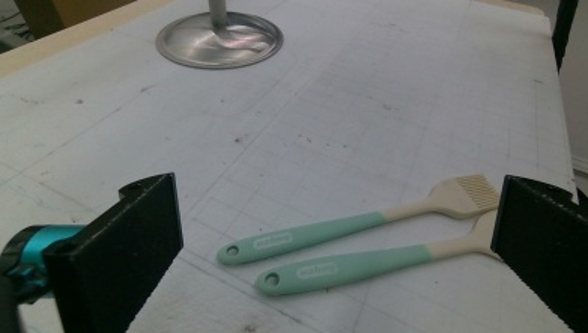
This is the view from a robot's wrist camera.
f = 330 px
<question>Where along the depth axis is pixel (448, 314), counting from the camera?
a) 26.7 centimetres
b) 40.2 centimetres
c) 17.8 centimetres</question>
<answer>c</answer>
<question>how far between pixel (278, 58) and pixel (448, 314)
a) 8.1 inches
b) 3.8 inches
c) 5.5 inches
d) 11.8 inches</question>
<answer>d</answer>
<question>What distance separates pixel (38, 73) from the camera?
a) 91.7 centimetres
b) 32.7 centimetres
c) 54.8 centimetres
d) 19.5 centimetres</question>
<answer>b</answer>
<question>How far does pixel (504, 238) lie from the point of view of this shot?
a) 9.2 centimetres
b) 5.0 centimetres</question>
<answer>a</answer>
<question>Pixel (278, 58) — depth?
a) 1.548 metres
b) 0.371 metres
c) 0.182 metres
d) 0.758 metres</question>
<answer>b</answer>
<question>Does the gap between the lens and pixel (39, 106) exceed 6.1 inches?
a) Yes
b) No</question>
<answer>a</answer>
